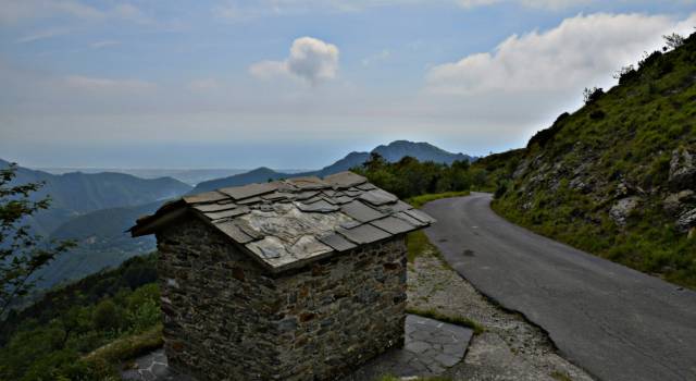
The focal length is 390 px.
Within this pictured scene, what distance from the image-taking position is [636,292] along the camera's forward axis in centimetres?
1178

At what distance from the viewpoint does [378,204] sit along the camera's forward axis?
9.29 metres

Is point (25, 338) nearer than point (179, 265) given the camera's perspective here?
No

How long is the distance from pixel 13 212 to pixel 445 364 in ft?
36.7

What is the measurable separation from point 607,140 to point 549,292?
14996mm

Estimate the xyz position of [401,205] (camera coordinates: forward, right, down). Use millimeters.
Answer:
(9719, 1353, 369)

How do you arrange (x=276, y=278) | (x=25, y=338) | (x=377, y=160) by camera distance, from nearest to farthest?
(x=276, y=278) < (x=25, y=338) < (x=377, y=160)

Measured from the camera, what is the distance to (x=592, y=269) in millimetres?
14227

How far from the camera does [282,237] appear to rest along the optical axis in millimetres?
6941

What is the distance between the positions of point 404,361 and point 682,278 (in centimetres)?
1028

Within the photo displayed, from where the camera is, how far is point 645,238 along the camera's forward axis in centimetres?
1464

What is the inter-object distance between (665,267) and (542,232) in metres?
7.15

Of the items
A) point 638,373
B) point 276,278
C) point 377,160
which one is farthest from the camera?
point 377,160

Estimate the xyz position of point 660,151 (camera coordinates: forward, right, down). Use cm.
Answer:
(1781, 1440, -178)

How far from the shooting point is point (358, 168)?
43000mm

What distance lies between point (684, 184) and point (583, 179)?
6163mm

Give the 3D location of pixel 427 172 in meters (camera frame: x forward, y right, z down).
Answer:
(51.09, 10.56, -2.37)

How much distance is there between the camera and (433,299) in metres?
12.4

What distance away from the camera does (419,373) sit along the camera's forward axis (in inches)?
315

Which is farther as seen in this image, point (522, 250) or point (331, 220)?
point (522, 250)

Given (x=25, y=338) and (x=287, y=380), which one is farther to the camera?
(x=25, y=338)

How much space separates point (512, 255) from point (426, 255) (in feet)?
12.1

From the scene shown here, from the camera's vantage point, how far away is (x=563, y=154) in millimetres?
26219
